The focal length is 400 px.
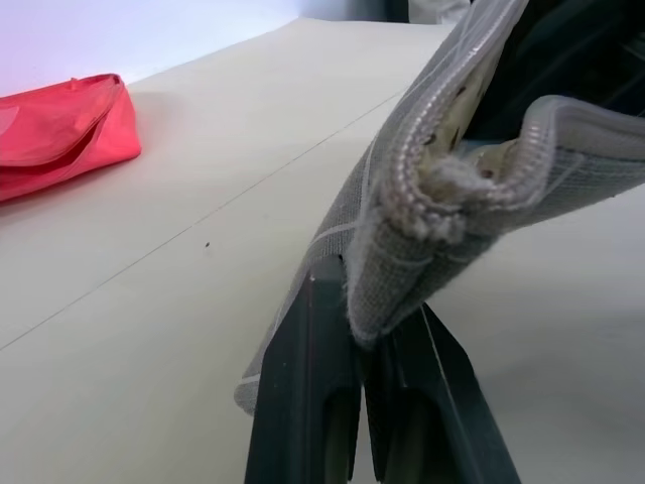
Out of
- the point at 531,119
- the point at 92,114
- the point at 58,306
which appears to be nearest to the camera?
the point at 531,119

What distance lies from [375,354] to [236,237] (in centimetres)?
21.2

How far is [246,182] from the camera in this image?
32.7cm

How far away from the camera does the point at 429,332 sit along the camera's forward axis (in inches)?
2.55

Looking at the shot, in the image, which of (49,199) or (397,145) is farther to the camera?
(49,199)

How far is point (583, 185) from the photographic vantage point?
0.069 meters

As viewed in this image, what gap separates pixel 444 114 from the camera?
6.5 cm

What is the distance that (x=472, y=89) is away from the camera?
0.069 metres

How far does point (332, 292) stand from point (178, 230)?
0.241 m

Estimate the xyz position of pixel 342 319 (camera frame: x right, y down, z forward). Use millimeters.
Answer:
(3, 12, 65)

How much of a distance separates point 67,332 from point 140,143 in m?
0.267

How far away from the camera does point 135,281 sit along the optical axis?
0.813 ft

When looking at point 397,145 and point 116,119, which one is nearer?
point 397,145

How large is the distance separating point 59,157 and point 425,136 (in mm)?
361

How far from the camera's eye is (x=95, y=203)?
0.340 meters

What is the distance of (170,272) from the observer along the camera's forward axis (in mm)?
249

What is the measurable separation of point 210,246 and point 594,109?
0.232 m

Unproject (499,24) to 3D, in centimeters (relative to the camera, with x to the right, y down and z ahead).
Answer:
(3.1, -3.8, 6.9)

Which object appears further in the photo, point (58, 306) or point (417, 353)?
point (58, 306)

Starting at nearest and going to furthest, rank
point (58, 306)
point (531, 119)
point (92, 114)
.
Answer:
point (531, 119)
point (58, 306)
point (92, 114)

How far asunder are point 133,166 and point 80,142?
0.177ft

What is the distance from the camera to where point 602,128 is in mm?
64

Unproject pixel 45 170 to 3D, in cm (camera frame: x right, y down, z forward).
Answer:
(-22.9, -6.2, 33.1)
